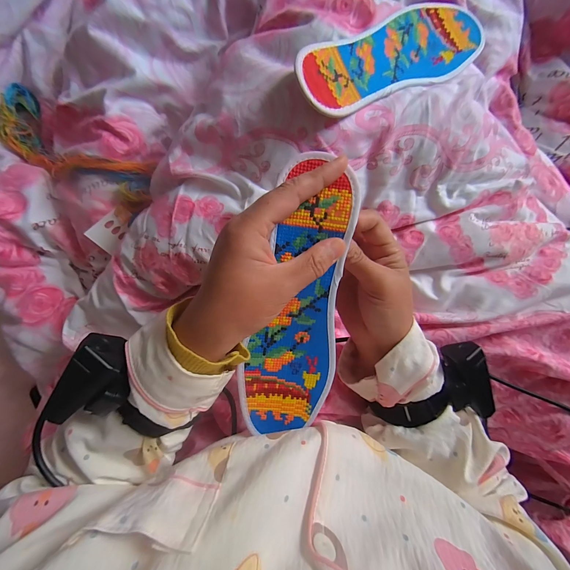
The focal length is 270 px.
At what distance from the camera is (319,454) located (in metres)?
0.213

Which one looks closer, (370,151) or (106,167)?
(370,151)

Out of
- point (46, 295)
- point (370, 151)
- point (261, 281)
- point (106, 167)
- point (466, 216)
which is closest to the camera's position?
point (261, 281)

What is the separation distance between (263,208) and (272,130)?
118 millimetres

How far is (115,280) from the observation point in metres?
0.300

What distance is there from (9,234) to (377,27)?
54.6 cm

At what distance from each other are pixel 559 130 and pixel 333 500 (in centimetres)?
60.4

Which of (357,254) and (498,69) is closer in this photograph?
(357,254)

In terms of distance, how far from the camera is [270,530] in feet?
0.568

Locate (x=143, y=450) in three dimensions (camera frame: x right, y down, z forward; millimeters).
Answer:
(-114, 133, 221)

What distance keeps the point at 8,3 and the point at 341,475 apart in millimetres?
710

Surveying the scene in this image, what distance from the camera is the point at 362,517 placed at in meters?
0.197

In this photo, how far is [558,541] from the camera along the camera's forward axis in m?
0.396

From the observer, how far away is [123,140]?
1.218ft

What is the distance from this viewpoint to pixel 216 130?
0.841 ft

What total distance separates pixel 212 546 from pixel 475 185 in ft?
1.346

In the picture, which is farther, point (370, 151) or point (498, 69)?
point (498, 69)

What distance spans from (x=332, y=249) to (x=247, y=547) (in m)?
0.190

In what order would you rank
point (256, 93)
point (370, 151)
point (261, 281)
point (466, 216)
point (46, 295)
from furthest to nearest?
point (46, 295), point (466, 216), point (370, 151), point (256, 93), point (261, 281)

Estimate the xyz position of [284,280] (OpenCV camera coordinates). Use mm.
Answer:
(0, -3, 178)

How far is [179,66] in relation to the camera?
0.394 metres

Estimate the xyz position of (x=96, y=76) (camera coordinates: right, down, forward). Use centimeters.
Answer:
(-25.8, -28.5, 37.3)

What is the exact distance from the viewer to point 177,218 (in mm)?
268
